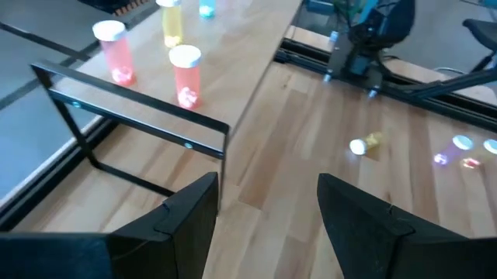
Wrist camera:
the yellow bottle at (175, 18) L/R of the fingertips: Left.
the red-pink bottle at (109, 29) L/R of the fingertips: Left.
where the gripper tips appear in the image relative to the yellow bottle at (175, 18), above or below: Below.
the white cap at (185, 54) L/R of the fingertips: Left.
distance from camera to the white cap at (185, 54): 224 mm.
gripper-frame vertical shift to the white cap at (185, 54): Up: 52 mm.
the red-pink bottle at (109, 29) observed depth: 236 mm.
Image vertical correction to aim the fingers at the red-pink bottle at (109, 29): Up.
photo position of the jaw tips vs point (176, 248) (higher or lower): Higher.
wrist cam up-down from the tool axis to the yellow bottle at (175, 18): Up: 93 mm.
